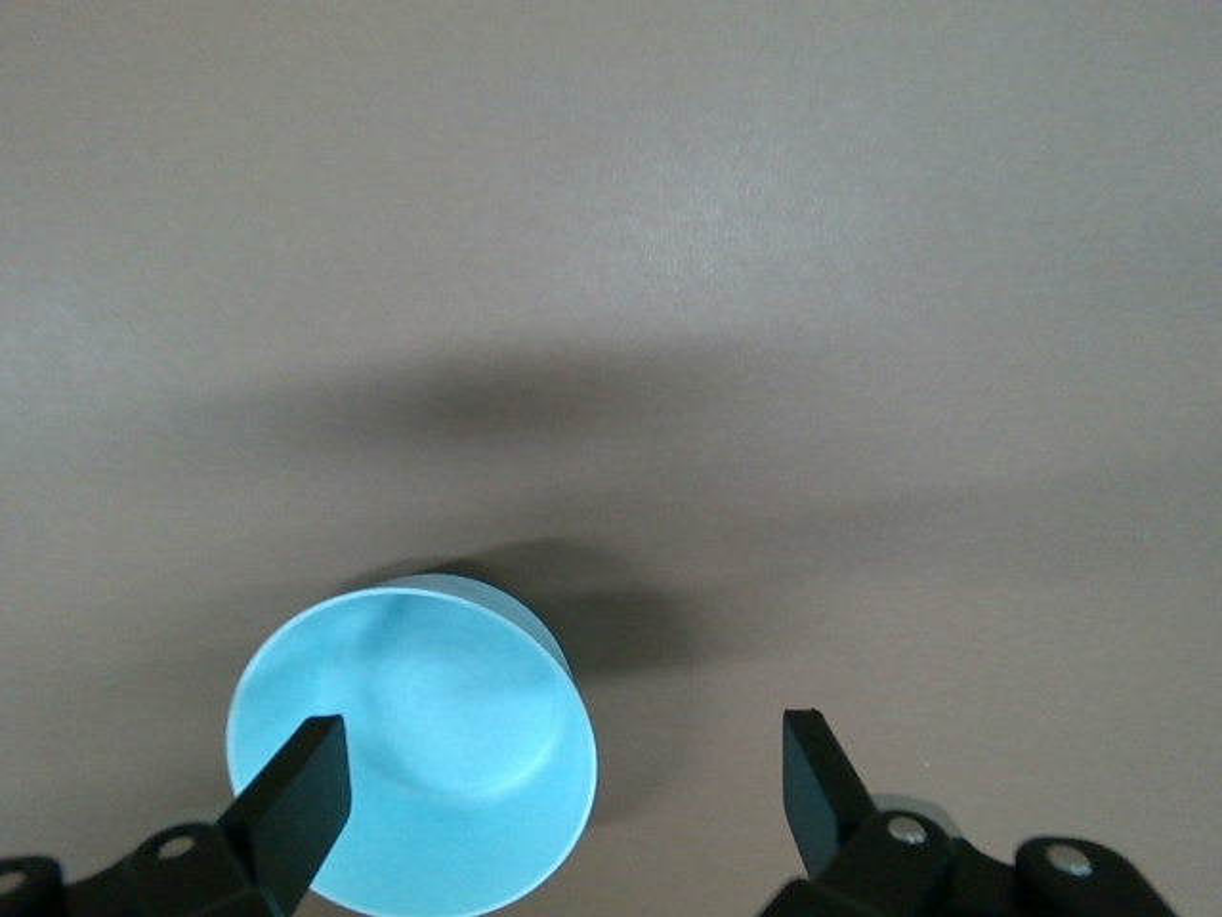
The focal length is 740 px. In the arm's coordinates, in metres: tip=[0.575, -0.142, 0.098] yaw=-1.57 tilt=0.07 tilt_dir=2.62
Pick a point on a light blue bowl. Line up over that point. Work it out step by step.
Light blue bowl: pixel (472, 763)
Going straight down, the gripper lands at: (594, 568)
Offset right in the image ~ -0.048 m
Offset up in the image ~ -0.076 m
Image right, in the arm's axes = (cos(yaw), sin(yaw)) = (cos(-1.57), sin(-1.57)) = (0.001, -1.000)
Image up, in the arm's axes = (-sin(yaw), cos(yaw)) = (1.000, 0.001)
Move = offset right * image right + offset up * image up = -0.048 * (0.001, -1.000) + (-0.076) * (1.000, 0.001) = (-0.076, 0.048) m
Goal = tip + move = (0.575, -0.142) + (-0.076, 0.048) = (0.499, -0.094) m
Distance to move = sqrt((-0.076)**2 + 0.048**2) = 0.090 m
Lined up before the move (within 0.02 m)? 0.090 >= 0.02, so no
